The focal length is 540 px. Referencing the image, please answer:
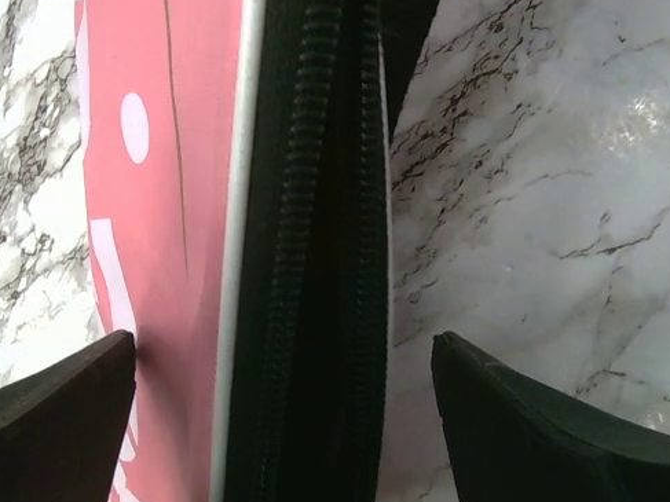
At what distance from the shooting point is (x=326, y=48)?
0.084 meters

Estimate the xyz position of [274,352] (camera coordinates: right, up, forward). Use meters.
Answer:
(-0.010, -0.017, 0.090)

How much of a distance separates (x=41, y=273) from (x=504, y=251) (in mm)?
239

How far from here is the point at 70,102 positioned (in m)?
0.270

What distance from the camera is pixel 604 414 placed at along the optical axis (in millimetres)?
92

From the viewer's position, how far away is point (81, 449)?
0.108 m

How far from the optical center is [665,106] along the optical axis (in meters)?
0.164

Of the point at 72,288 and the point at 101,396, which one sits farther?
the point at 72,288

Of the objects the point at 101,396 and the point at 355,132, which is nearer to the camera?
the point at 355,132

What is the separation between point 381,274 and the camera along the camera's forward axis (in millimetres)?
97

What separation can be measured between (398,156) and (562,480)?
14.0cm

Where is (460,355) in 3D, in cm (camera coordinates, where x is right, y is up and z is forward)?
(2.9, -2.5, 12.8)

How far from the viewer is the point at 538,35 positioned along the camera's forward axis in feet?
0.584

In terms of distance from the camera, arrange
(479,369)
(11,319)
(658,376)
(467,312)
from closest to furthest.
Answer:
1. (479,369)
2. (658,376)
3. (467,312)
4. (11,319)

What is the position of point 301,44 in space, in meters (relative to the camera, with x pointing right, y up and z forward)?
(-0.005, 0.031, 0.083)

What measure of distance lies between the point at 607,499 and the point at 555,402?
33mm

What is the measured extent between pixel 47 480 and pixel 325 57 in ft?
0.291

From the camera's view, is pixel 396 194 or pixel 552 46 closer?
pixel 552 46

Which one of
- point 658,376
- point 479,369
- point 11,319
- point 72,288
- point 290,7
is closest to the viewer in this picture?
point 290,7

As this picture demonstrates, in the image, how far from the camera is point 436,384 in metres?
0.150

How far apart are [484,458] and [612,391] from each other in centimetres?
8.5

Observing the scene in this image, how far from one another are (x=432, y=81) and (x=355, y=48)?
0.373 ft

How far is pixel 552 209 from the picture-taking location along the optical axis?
0.581 feet
